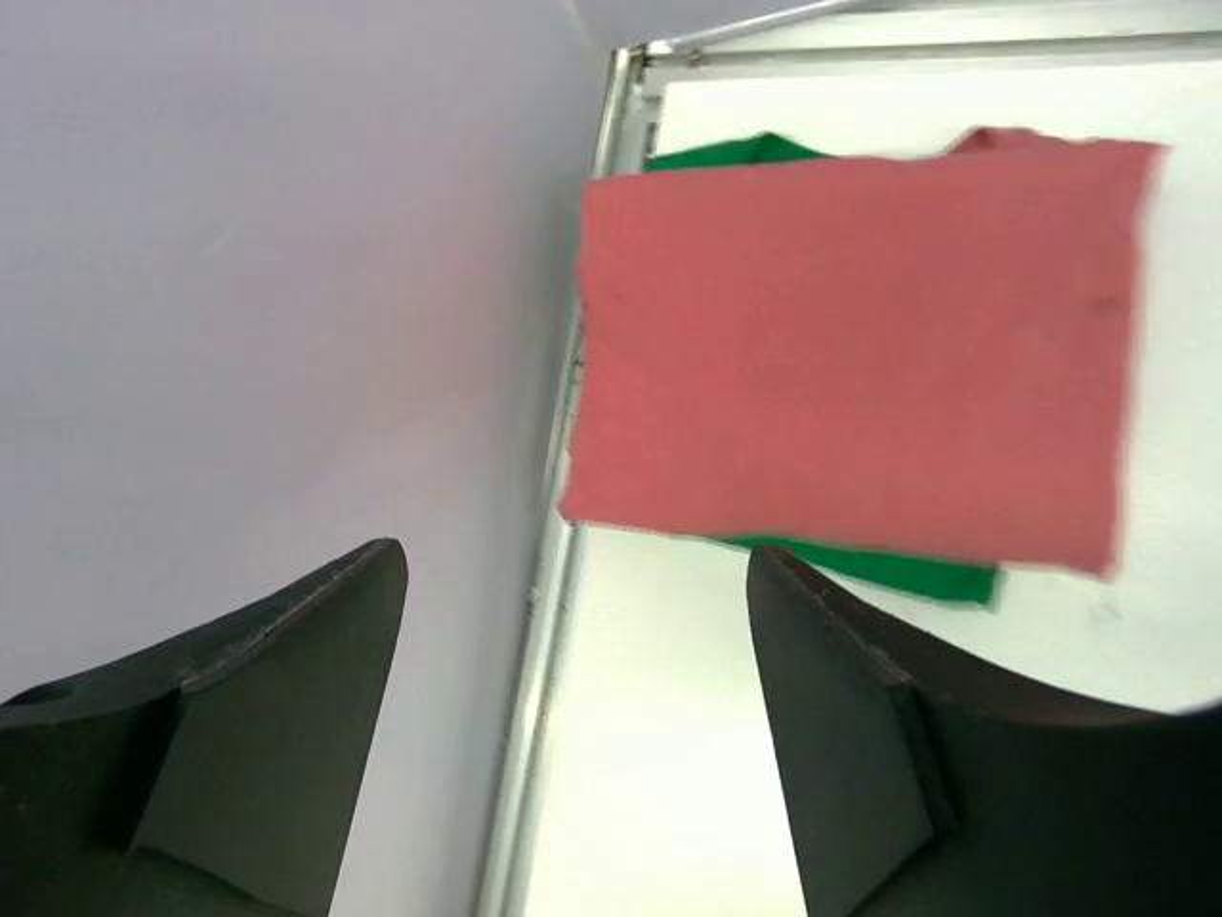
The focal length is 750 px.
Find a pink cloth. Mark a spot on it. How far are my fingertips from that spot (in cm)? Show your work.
Where the fingertips would meet: at (575, 555), depth ≈ 14.9 cm
Pink cloth: at (846, 352), depth ≈ 36.8 cm
Ahead = object depth - fingertip depth = 36.8 - 14.9 = 21.9 cm
Right of the fingertips ≈ 12.6 cm
Down from the fingertips ≈ -7.5 cm
Total distance = √(ahead² + right² + down²) = √(21.9² + 12.6² + (-7.5)²) = 26.4 cm
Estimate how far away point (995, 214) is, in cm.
34.5
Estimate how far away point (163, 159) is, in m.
0.249
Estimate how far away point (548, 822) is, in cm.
47.9
